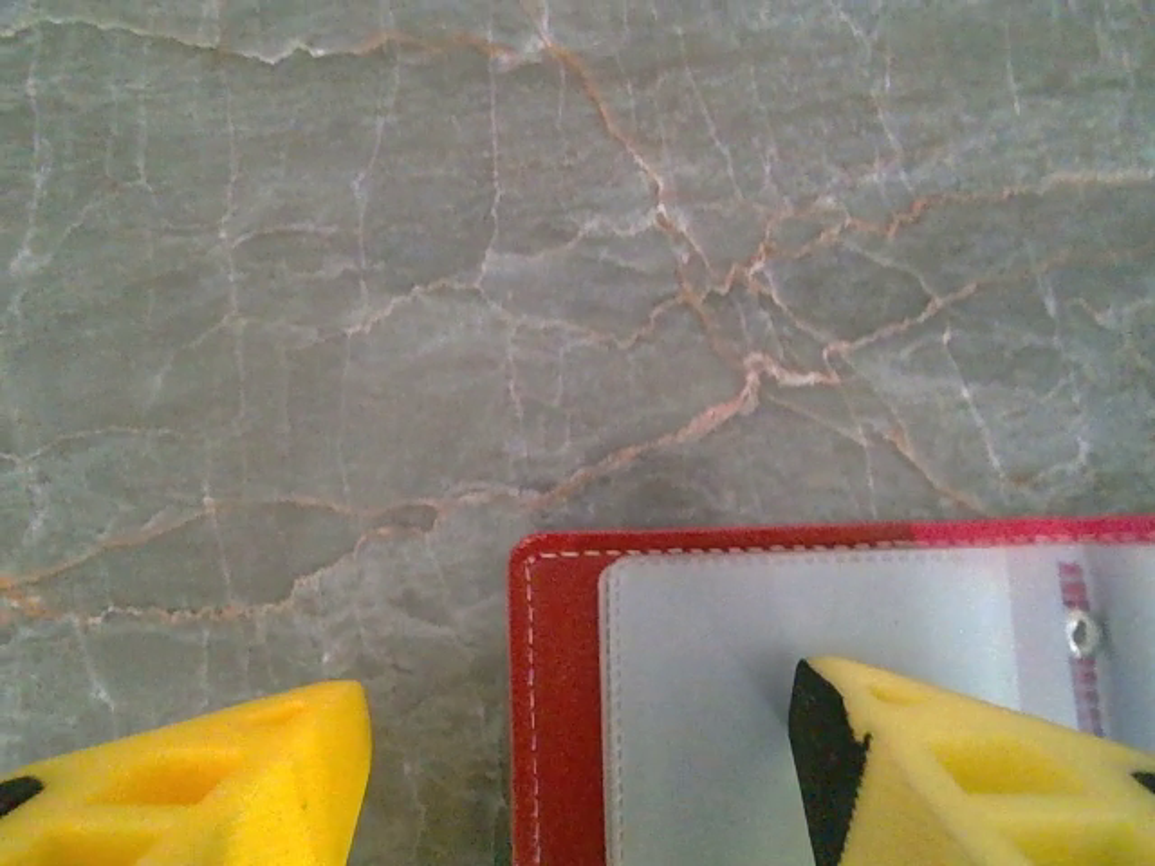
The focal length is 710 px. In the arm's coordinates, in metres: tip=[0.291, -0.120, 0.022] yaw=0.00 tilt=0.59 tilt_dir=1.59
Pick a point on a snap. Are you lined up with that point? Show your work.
Snap: at (1083, 632)
Going straight down, the gripper lands at: (579, 680)
Error right in the image ≈ 0.072 m
Error up in the image ≈ 0.007 m
Image right, in the arm's axes = (cos(yaw), sin(yaw)) = (cos(0.00), sin(0.00)) = (1.000, 0.000)
Image up, in the arm's axes = (-sin(yaw), cos(yaw)) = (0.000, 1.000)
Move = error right × image right + error up × image up = 0.072 × (1.000, 0.000) + 0.007 × (0.000, 1.000) = (0.072, 0.007) m
Target = tip + move = (0.291, -0.120) + (0.072, 0.007) = (0.363, -0.113) m
Distance to move = √(0.072² + 0.007²) = 0.072 m
Lined up (within 0.02 m)? 0.072 ≥ 0.02, so no
